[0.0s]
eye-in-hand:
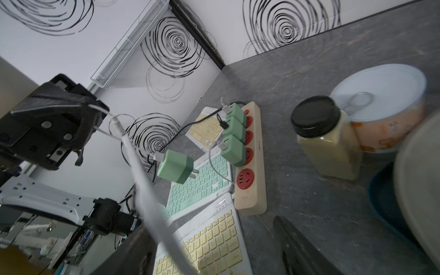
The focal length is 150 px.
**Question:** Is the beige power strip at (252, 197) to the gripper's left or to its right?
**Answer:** right

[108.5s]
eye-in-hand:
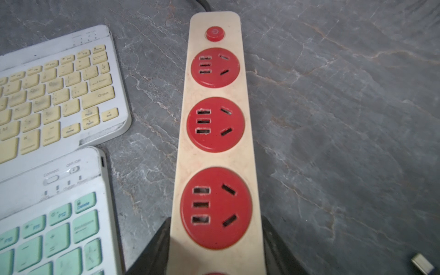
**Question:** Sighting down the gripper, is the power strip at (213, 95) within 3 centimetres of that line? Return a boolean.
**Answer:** false

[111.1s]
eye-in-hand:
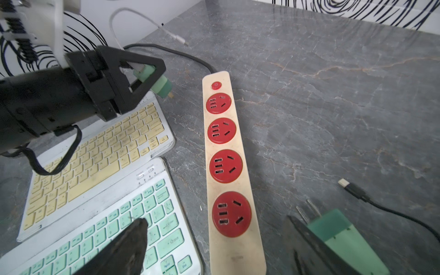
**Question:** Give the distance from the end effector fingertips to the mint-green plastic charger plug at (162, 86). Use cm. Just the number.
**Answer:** 21.4

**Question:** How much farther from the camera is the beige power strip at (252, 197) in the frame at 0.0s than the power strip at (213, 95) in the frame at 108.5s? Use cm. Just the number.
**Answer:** 13.6

